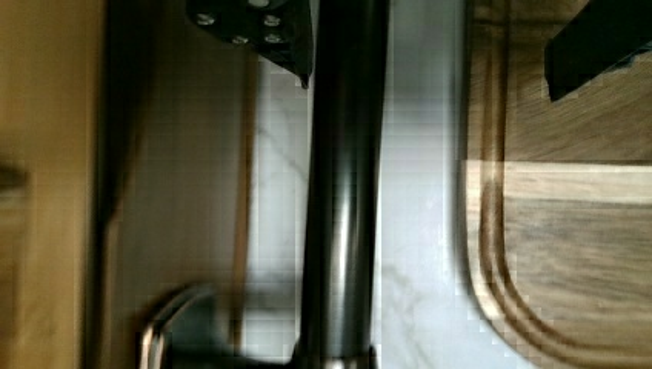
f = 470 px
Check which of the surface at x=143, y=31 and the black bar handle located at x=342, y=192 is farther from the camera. That's the black bar handle located at x=342, y=192.
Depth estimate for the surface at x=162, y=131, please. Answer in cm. About 13 cm.
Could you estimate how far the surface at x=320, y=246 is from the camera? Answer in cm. Close to 14 cm.
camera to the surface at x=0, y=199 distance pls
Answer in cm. That's 9 cm.
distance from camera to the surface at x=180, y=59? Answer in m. 0.14 m from the camera.
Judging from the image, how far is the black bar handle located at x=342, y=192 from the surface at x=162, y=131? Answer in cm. About 5 cm.
